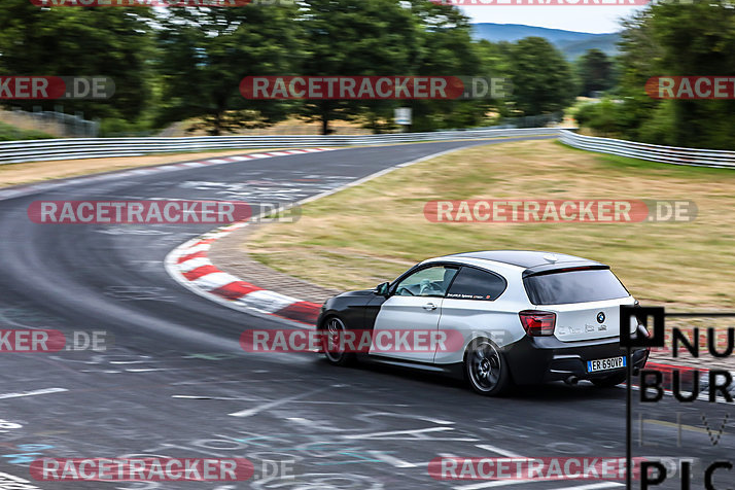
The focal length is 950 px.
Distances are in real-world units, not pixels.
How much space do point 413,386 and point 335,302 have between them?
175 centimetres

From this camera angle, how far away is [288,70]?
6308 cm

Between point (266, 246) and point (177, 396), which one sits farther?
point (266, 246)

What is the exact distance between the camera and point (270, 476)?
6.86 meters

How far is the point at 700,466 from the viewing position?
7.04 metres

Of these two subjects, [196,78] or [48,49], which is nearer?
[48,49]

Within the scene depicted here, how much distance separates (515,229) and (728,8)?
2193 cm

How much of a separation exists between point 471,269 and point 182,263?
920 cm

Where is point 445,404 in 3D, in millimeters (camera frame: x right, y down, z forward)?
(747, 1529, 9120)

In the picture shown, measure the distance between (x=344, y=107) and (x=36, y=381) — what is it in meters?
63.0

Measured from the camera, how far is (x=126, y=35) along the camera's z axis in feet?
171

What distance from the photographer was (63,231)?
70.4 ft

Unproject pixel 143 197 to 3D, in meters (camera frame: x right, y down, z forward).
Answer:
(-6.36, -1.36, 26.93)

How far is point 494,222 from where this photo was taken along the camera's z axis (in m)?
23.4

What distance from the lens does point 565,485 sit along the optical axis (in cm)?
661

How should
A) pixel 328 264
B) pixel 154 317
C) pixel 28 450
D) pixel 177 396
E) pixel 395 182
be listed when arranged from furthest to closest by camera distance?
pixel 395 182 > pixel 328 264 > pixel 154 317 > pixel 177 396 > pixel 28 450

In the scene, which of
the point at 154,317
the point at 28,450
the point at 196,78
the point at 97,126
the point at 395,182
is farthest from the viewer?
the point at 196,78

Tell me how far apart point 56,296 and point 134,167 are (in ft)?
72.0

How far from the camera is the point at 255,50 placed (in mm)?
59020

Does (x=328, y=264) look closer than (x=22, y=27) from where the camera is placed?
Yes

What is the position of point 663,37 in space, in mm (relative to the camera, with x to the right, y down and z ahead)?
(12592, -8826, 40201)

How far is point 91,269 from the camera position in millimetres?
17052

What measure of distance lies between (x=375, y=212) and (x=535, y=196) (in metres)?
6.07
